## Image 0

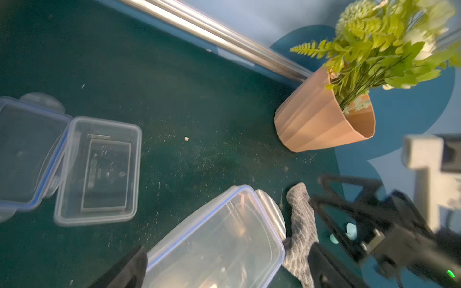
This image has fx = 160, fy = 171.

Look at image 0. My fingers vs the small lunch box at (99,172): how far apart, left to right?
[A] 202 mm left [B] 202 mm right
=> A
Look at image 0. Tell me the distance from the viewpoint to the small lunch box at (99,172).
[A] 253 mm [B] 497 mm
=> A
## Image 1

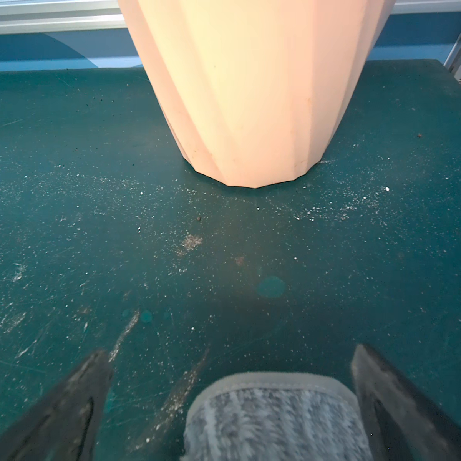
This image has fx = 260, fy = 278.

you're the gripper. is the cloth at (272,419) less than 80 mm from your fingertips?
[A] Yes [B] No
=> A
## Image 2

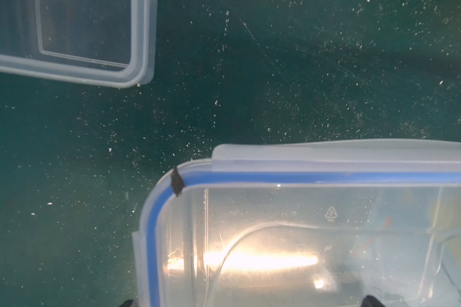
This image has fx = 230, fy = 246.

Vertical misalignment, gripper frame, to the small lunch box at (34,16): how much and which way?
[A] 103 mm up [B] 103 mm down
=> A
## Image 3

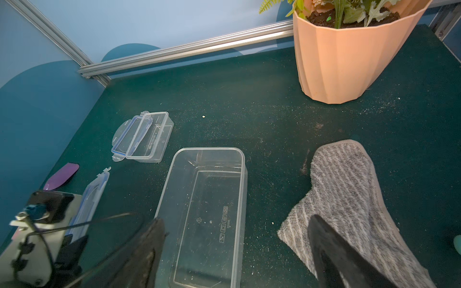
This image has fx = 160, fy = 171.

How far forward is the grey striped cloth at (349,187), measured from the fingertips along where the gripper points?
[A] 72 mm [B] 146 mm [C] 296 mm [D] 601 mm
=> B
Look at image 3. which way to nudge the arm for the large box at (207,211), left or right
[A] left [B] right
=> A
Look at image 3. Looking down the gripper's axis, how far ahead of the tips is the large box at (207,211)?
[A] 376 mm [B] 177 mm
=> B
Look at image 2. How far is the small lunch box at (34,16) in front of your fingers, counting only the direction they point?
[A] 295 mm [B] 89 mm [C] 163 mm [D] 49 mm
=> B
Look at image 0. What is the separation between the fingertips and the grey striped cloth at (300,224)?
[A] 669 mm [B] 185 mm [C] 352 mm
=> C
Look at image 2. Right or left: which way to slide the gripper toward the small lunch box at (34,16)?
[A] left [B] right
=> A
